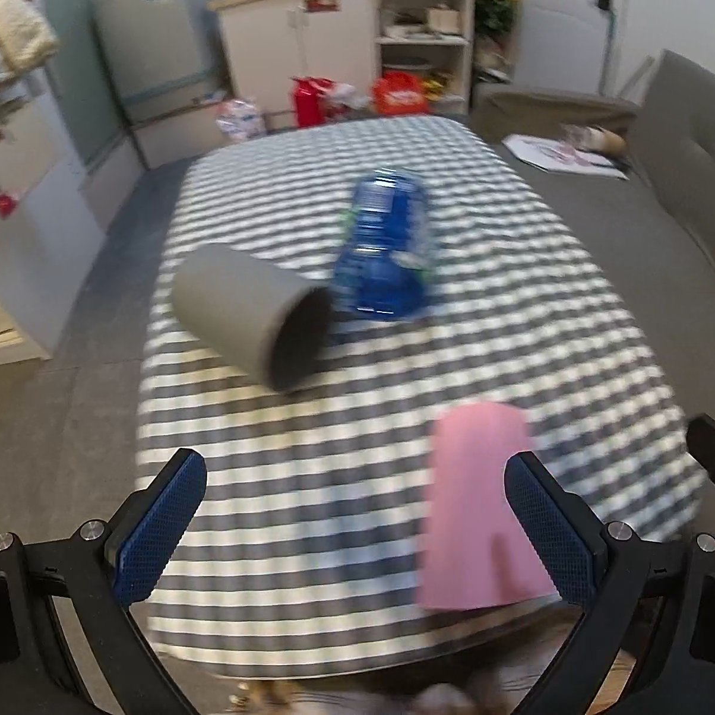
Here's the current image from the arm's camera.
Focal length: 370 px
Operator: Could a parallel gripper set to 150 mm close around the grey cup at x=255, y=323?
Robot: Yes.
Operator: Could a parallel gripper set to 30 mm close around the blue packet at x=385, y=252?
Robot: No.
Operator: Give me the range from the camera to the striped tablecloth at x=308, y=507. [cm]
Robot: Maybe 19.3 cm.
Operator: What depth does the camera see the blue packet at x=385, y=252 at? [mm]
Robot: Around 208 mm.
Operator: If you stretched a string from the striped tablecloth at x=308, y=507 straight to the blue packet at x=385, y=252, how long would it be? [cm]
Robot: About 15.4 cm.
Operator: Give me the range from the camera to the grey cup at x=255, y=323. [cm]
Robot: Maybe 18.5 cm.
